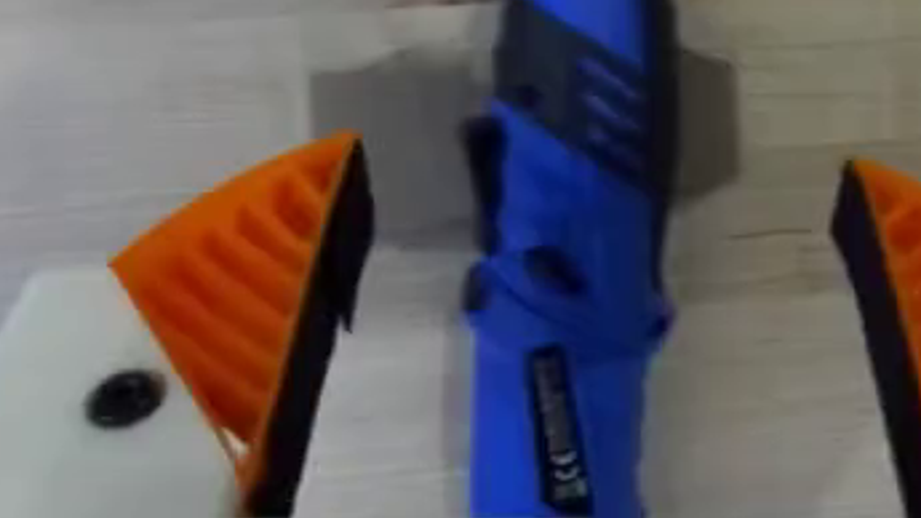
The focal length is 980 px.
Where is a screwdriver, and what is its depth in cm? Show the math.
Position in the image: (575, 279)
Edge pixels: (477, 239), (663, 247)
Size in pixels = sqrt((663 - 477)^2 + (247 - 239)^2) = 186 px
Physical size: about 4.9 cm
Distance = focal length * physical size / size in pixels = 980 * 4.9 / 186 = 25.8 cm
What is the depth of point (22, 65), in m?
0.260
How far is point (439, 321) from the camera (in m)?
0.286
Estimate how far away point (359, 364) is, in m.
0.286
